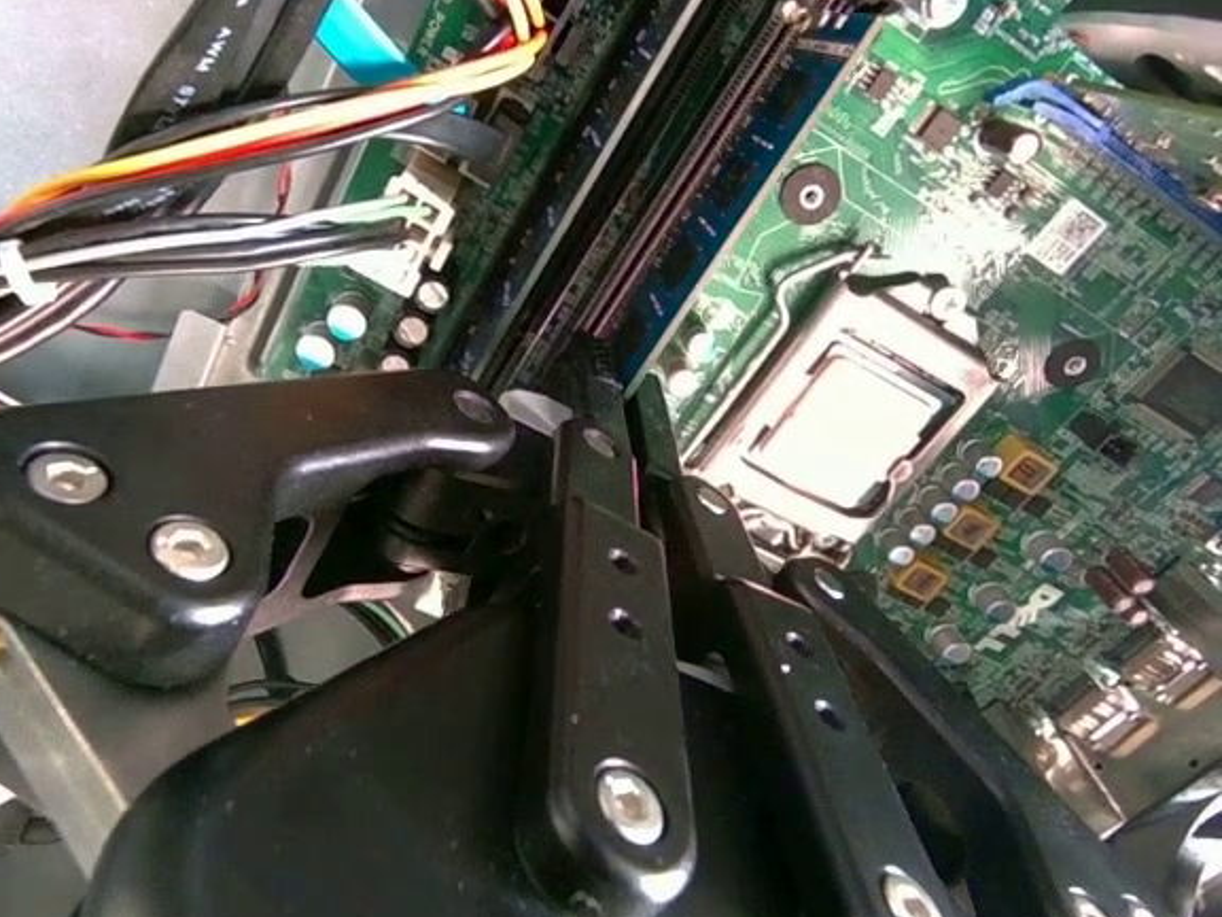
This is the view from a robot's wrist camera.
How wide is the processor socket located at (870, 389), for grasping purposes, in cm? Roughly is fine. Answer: 5 centimeters
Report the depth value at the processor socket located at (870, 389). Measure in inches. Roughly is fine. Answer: 7 inches
